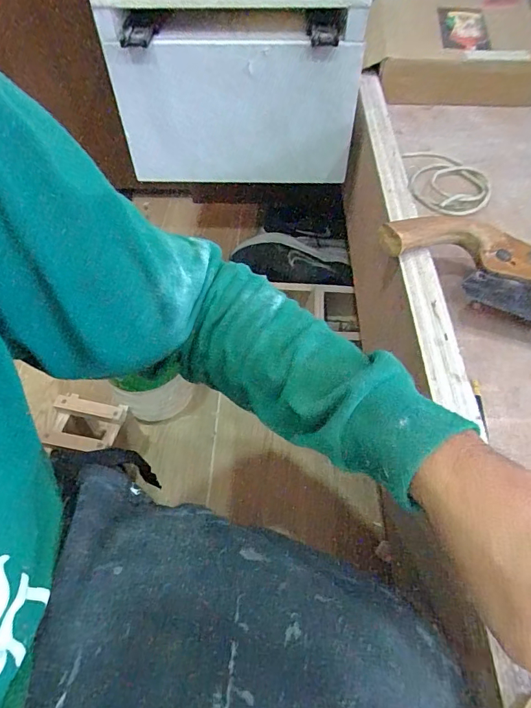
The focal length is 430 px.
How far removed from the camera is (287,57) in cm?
60.5

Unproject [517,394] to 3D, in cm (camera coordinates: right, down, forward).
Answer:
(23.8, 3.8, 41.1)

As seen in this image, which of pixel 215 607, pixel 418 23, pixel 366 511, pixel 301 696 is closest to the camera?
pixel 301 696

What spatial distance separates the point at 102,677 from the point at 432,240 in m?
0.460

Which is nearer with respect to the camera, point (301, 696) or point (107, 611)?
point (301, 696)

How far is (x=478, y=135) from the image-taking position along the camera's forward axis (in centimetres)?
73.5

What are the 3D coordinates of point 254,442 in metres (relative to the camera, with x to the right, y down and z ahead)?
(-0.020, 0.160, 0.784)

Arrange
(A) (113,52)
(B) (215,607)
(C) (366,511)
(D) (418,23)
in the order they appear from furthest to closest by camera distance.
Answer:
(D) (418,23) > (C) (366,511) > (A) (113,52) > (B) (215,607)

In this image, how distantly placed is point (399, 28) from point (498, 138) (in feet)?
1.015

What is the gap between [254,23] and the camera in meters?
0.584

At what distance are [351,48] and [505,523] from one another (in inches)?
24.88

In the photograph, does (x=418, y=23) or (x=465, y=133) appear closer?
(x=465, y=133)

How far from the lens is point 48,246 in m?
0.220

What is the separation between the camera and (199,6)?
1.880 feet

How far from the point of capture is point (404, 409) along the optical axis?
23.5 cm

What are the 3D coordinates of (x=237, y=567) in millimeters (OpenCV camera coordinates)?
(-19, 144, 293)

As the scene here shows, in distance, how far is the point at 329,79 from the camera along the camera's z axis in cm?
62.6

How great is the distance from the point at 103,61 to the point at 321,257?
528mm

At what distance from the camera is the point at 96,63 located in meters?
0.624

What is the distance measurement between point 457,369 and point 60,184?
32.4 centimetres

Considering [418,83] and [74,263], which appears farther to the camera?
[418,83]

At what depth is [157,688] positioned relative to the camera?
0.257 m

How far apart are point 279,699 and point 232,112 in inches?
27.95
